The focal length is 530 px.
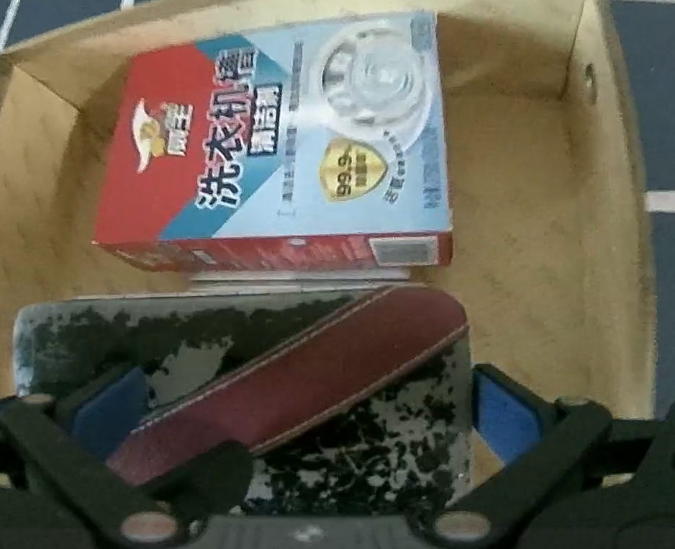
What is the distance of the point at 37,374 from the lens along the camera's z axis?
14.0cm

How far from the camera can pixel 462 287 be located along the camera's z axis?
269mm

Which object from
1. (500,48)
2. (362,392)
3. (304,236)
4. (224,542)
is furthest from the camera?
(500,48)

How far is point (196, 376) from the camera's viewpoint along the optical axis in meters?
0.132

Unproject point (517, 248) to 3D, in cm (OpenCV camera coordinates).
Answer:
(9.3, -1.2, 26.7)

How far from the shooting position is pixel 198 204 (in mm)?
226

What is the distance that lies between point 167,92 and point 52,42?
7.6cm

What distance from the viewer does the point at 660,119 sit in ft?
0.872

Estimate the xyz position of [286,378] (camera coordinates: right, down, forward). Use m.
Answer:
(-0.012, 0.025, 0.126)

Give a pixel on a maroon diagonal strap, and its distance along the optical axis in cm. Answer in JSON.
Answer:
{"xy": [313, 382], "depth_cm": 12.5}

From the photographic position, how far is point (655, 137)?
26.5cm

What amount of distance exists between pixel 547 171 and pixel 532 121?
31 mm

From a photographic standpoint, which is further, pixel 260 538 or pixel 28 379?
pixel 28 379

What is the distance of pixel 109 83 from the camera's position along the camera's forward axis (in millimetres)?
285

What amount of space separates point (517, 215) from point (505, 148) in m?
0.039

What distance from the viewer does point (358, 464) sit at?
0.124 m

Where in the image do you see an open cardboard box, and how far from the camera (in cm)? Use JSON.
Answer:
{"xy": [619, 165], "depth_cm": 18.2}

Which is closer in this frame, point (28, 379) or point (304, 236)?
point (28, 379)

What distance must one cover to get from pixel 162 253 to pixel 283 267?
5.8 centimetres
